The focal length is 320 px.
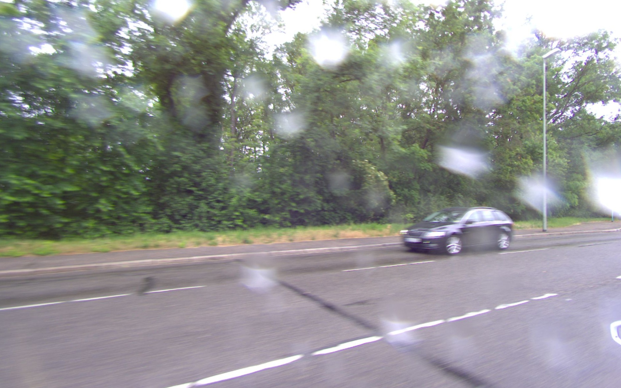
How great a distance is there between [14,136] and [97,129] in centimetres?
214

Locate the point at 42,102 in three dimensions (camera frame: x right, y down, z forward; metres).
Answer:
(-7.73, -2.52, 9.42)

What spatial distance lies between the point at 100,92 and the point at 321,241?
8.32 meters

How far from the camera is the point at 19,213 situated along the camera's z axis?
9.89 metres

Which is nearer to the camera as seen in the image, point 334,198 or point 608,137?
point 334,198

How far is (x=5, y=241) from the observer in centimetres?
846

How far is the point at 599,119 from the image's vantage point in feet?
111

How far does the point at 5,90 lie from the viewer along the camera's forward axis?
850 cm

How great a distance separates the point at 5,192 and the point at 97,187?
95.1 inches

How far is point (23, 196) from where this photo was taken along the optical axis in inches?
388

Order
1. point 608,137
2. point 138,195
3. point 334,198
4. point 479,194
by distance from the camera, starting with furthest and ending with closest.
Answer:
point 608,137 > point 479,194 > point 334,198 > point 138,195

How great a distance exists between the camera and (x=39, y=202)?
11139mm

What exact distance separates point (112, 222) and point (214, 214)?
12.2ft

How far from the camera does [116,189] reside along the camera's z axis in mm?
11600

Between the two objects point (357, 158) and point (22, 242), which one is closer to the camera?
point (22, 242)

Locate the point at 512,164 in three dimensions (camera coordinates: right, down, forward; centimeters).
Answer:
(1673, -231, 2665)

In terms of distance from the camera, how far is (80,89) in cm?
1075

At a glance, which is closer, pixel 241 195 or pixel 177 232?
pixel 177 232

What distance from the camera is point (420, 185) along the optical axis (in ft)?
67.1

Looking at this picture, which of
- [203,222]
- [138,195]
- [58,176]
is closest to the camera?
[58,176]

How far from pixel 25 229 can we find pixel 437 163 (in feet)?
69.4

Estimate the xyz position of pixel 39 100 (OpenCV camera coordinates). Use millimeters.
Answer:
(-7773, -2597, 9378)

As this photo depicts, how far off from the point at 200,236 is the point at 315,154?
21.9 ft
